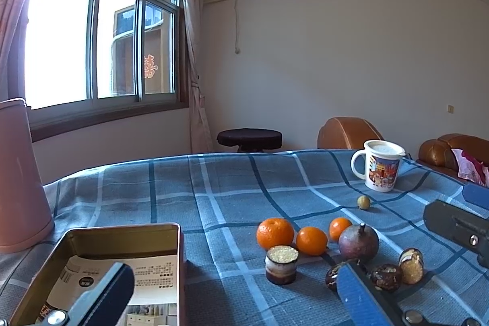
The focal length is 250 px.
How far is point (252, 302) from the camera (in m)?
0.223
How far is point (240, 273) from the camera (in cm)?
26.3
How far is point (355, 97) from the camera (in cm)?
219.2
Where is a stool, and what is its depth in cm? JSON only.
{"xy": [250, 139], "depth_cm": 211.8}
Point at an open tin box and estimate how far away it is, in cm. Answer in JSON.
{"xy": [149, 295], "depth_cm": 22.7}
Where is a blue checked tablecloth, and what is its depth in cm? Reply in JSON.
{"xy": [242, 193], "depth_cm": 45.6}
